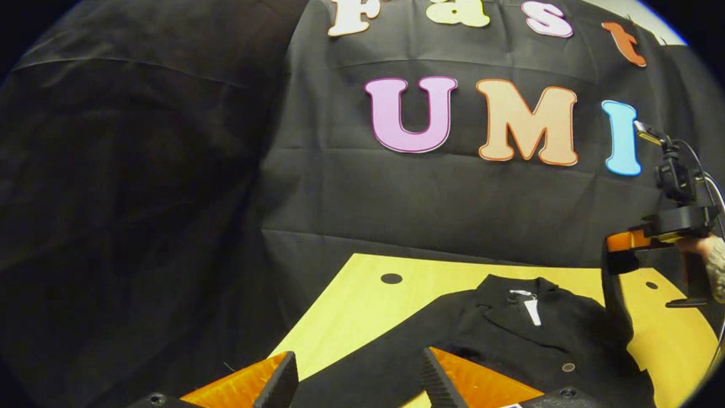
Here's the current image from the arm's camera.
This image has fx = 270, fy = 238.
* **depth of the surface at (353, 217) (meters):** 1.158
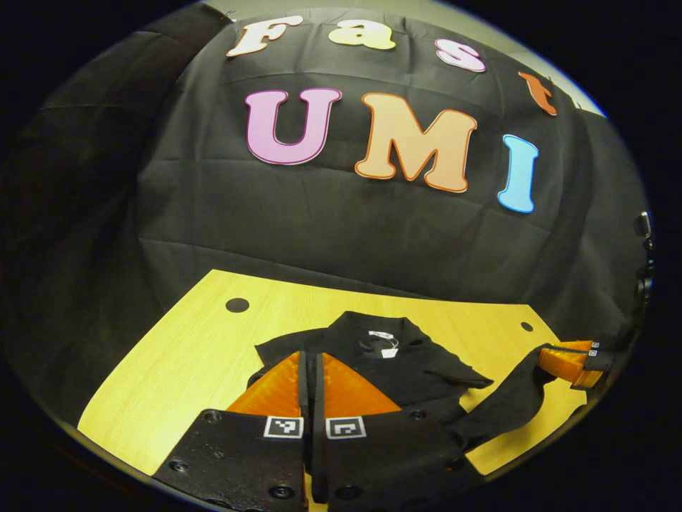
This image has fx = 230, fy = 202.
* **depth of the surface at (477, 353) (meters):** 0.388
